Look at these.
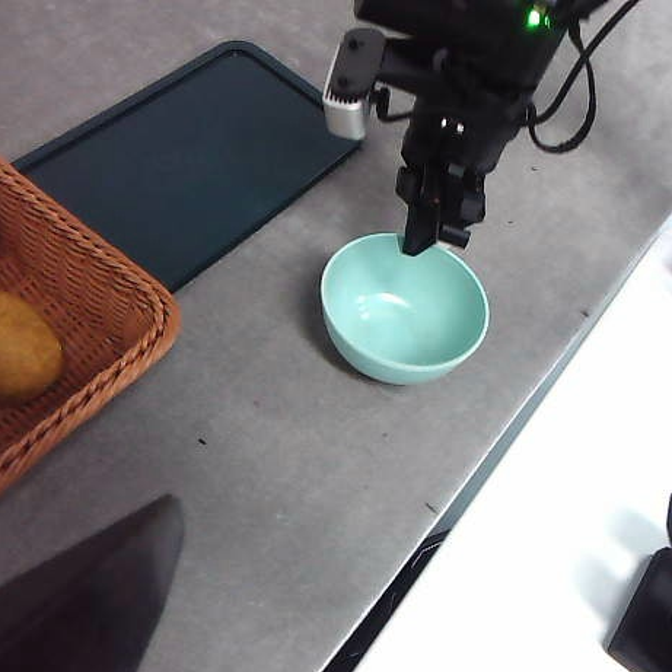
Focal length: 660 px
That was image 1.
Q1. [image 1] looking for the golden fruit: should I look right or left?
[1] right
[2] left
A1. [2] left

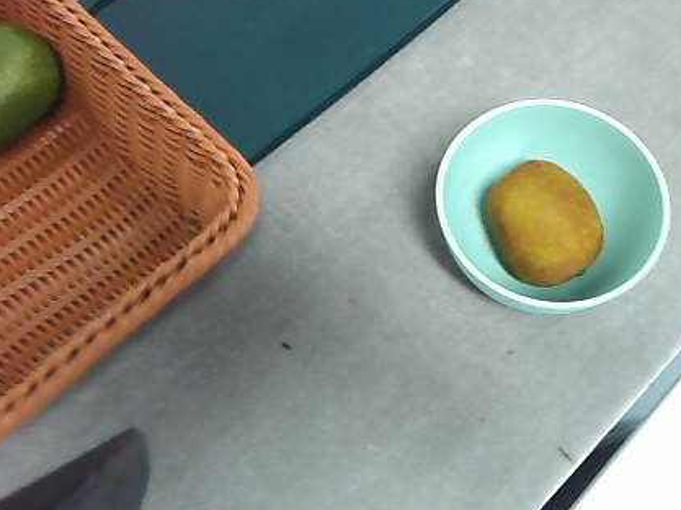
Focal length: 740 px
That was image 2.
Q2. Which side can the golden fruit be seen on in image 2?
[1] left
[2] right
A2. [2] right

